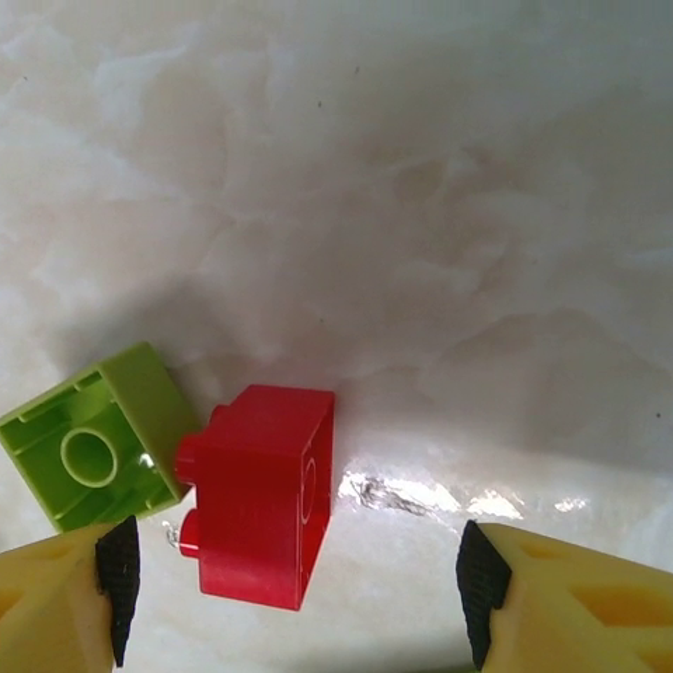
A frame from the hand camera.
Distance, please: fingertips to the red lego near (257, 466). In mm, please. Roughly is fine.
The fingertips are 16 millimetres from the red lego near (257, 466).

